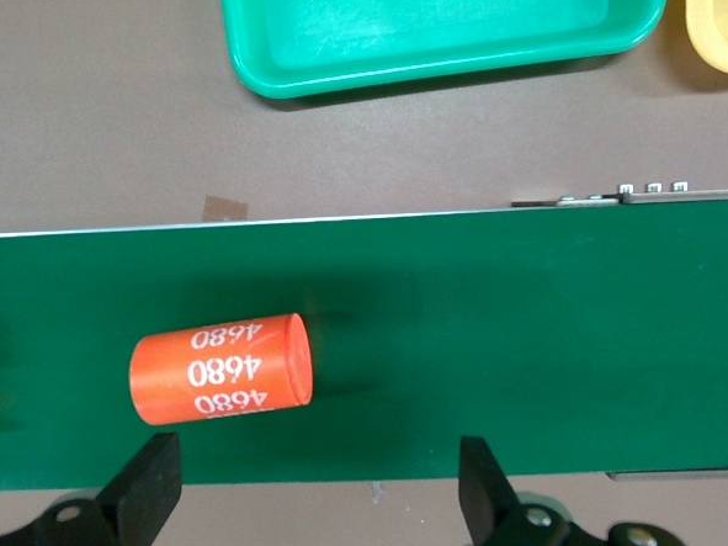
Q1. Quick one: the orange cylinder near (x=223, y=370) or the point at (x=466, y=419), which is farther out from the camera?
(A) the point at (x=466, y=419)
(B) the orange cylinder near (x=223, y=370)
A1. (A) the point at (x=466, y=419)

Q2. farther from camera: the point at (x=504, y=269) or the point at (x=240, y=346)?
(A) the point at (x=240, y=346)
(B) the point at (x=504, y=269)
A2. (B) the point at (x=504, y=269)

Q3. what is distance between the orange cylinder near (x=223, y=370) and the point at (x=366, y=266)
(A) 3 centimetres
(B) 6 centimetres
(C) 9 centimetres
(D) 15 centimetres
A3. (C) 9 centimetres

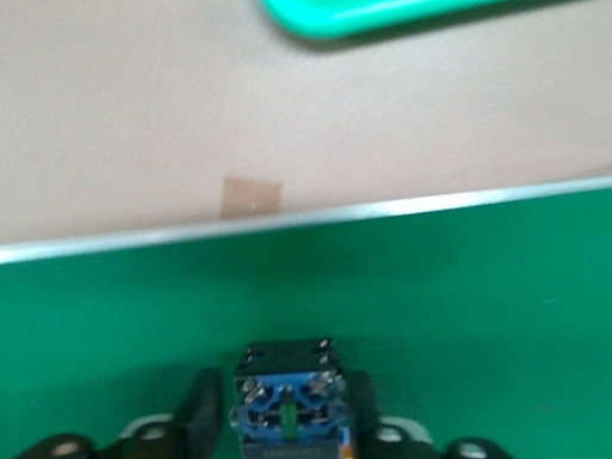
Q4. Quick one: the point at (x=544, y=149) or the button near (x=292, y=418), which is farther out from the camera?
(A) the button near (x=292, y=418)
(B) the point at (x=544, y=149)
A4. (B) the point at (x=544, y=149)

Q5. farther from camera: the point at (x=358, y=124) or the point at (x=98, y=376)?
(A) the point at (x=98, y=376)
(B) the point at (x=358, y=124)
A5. (B) the point at (x=358, y=124)

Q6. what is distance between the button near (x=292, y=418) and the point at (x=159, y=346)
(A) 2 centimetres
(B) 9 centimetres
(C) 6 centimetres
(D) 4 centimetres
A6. (C) 6 centimetres

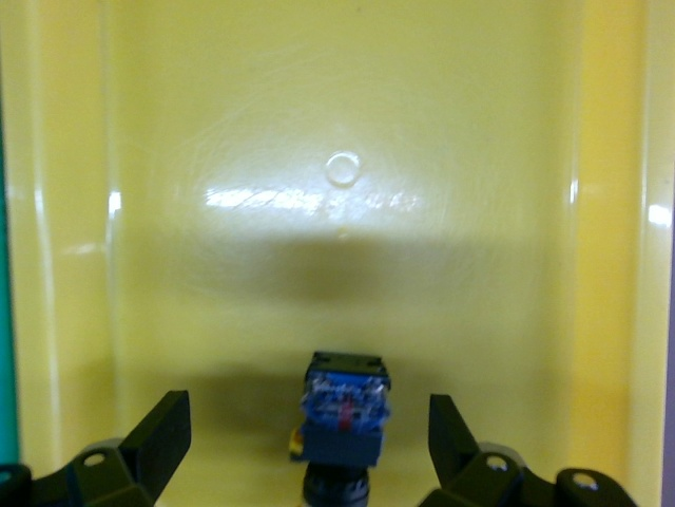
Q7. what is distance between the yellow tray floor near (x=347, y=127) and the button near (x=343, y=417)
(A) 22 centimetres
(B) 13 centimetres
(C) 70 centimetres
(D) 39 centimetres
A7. (B) 13 centimetres

